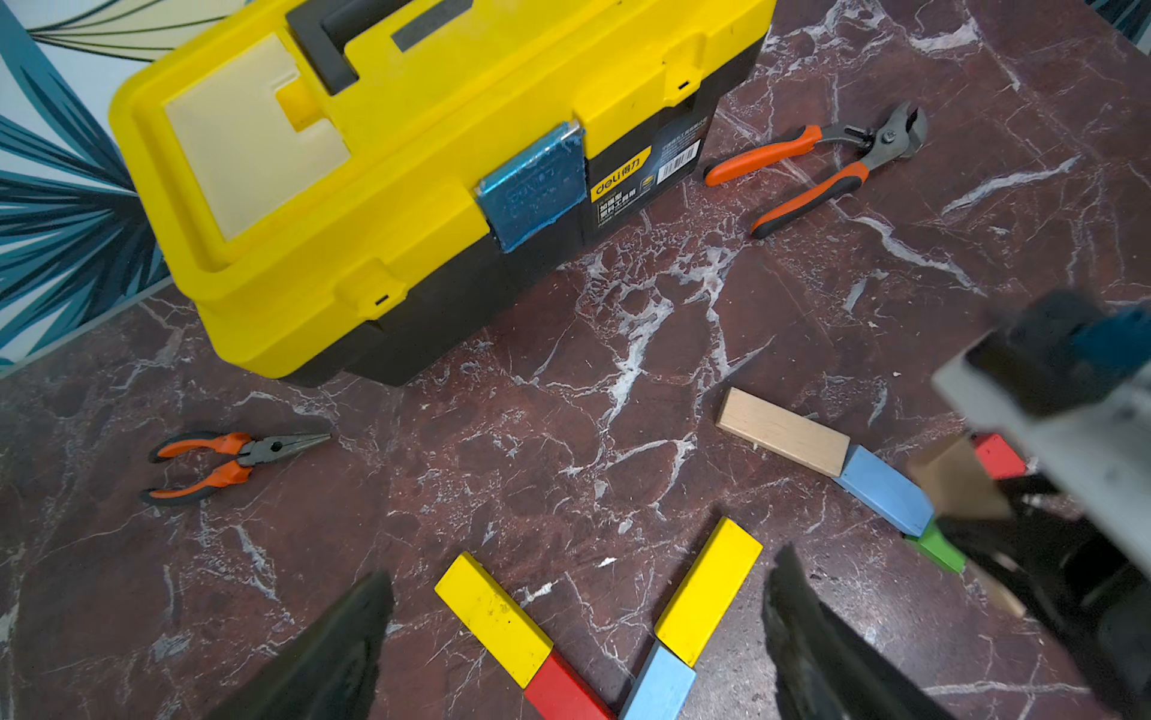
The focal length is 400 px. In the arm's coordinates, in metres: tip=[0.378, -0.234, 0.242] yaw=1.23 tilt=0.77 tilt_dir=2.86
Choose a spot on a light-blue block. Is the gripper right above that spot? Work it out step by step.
Light-blue block: pixel (889, 493)
Going straight down, the gripper lands at: (590, 519)
Gap right in the image: about 0.211 m
Gap up in the image: about 0.018 m
Image right, in the arm's axes = (cos(yaw), sin(yaw)) = (cos(1.23), sin(1.23)) = (0.334, 0.942)
Image up, in the arm's axes = (-sin(yaw), cos(yaw)) = (-0.942, 0.334)
Move = gap right * image right + gap up * image up = 0.211 * (0.334, 0.942) + 0.018 * (-0.942, 0.334) = (0.054, 0.205) m
New position = tip + move = (0.378, -0.234) + (0.054, 0.205) = (0.432, -0.029) m
Length of the move = sqrt(0.054^2 + 0.205^2) = 0.212 m
Lined up (within 0.02 m)? 0.212 >= 0.02, so no
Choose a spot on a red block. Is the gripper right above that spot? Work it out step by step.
Red block: pixel (561, 696)
Going straight down, the gripper lands at: (590, 519)
Gap right in the image: about -0.021 m
Gap up in the image: about -0.105 m
Image right, in the arm's axes = (cos(yaw), sin(yaw)) = (cos(1.23), sin(1.23)) = (0.334, 0.942)
Image up, in the arm's axes = (-sin(yaw), cos(yaw)) = (-0.942, 0.334)
Move = gap right * image right + gap up * image up = -0.021 * (0.334, 0.942) + (-0.105) * (-0.942, 0.334) = (0.092, -0.055) m
New position = tip + move = (0.378, -0.234) + (0.092, -0.055) = (0.470, -0.289) m
Length of the move = sqrt(0.092^2 + (-0.055)^2) = 0.107 m
Lined up (within 0.02 m)? 0.107 >= 0.02, so no
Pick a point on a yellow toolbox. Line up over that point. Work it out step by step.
Yellow toolbox: pixel (377, 158)
Going straight down, the gripper lands at: (590, 519)
Gap right in the image: about -0.094 m
Gap up in the image: about 0.159 m
Image right, in the arm's axes = (cos(yaw), sin(yaw)) = (cos(1.23), sin(1.23)) = (0.334, 0.942)
Image up, in the arm's axes = (-sin(yaw), cos(yaw)) = (-0.942, 0.334)
Move = gap right * image right + gap up * image up = -0.094 * (0.334, 0.942) + 0.159 * (-0.942, 0.334) = (-0.181, -0.035) m
New position = tip + move = (0.378, -0.234) + (-0.181, -0.035) = (0.197, -0.269) m
Length of the move = sqrt((-0.181)^2 + (-0.035)^2) = 0.184 m
Lined up to begin with (within 0.02 m)? 0.184 >= 0.02, so no
